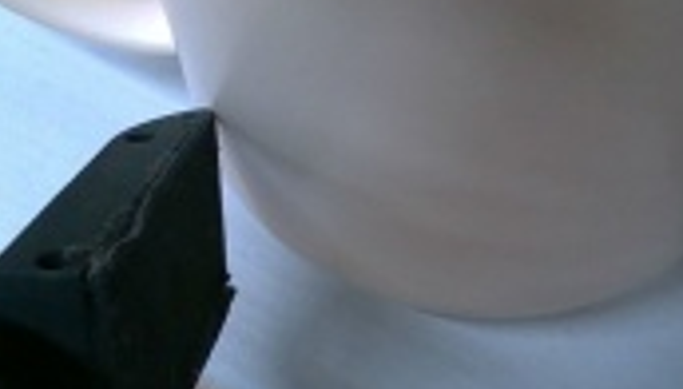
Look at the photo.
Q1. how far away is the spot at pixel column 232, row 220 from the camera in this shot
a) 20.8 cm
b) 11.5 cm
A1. b

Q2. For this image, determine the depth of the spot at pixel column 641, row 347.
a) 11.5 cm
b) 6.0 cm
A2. a

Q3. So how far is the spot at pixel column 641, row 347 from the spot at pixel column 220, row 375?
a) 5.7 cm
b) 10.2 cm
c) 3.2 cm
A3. a

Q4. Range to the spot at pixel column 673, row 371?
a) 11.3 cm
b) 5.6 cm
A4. a

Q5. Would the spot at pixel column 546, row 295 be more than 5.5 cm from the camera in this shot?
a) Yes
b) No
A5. a

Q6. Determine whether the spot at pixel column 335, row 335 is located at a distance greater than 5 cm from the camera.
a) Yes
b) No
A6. a

